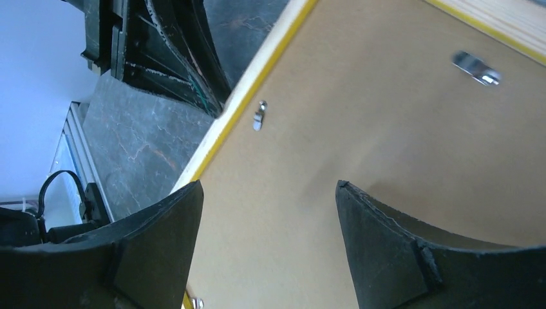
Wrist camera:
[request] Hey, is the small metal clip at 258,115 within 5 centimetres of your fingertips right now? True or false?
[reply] false
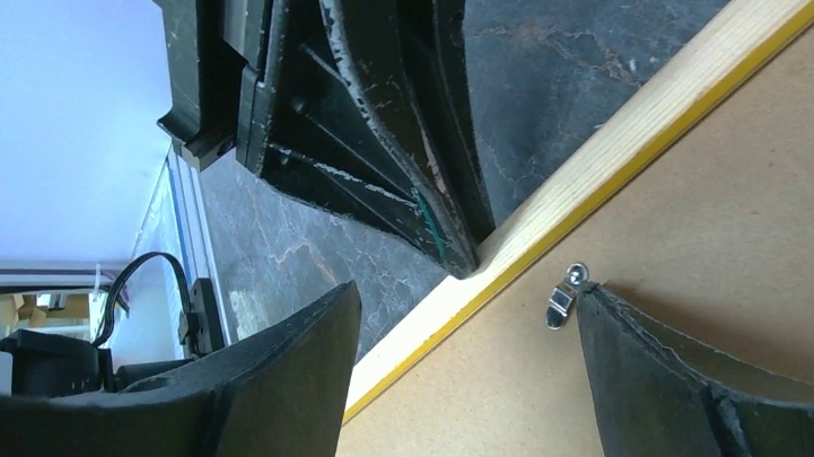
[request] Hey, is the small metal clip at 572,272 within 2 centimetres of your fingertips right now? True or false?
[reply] false
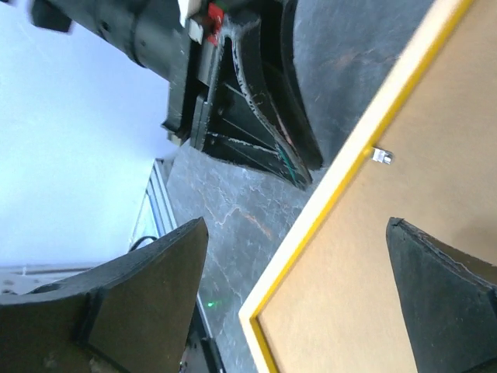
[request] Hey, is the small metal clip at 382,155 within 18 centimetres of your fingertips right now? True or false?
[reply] true
